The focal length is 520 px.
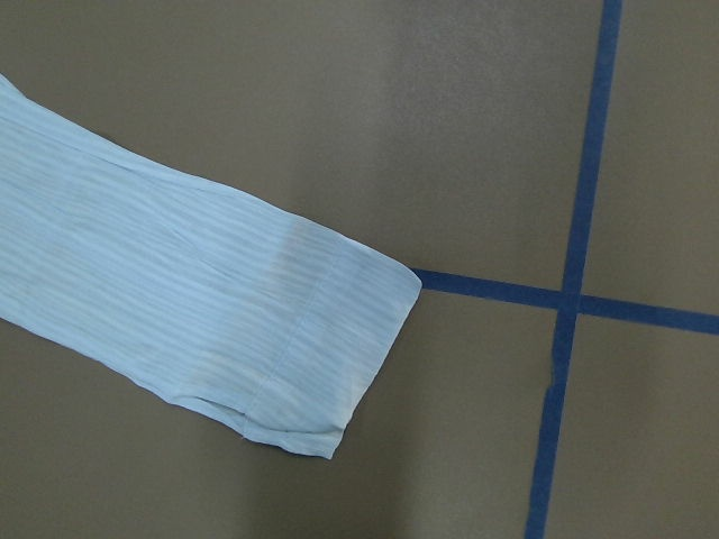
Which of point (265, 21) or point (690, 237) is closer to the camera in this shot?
point (690, 237)

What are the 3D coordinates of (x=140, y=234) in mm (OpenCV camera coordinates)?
(-124, -19, 293)

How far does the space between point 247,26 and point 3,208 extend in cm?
17.5

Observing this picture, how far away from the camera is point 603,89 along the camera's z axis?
275 mm

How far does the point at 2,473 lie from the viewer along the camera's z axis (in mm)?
293

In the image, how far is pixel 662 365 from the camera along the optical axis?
266mm

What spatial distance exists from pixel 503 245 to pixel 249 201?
5.52 inches

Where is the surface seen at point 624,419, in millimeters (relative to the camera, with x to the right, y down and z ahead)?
(135, 78, 267)

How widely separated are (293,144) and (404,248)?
3.35 inches

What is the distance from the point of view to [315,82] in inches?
11.39

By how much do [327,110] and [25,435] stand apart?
250 millimetres

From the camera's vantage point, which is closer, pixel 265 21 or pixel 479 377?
pixel 479 377

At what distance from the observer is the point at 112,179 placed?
0.971ft

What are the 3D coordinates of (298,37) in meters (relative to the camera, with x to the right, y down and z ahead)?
(-0.035, -0.129, 0.292)

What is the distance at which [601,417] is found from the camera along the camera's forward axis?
268mm

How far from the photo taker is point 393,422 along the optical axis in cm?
27.8

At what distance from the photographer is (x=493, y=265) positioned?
0.904 feet

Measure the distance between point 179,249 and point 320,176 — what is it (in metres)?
0.09

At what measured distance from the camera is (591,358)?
27.0cm

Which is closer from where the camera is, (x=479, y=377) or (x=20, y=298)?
(x=479, y=377)

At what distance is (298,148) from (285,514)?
0.20 meters
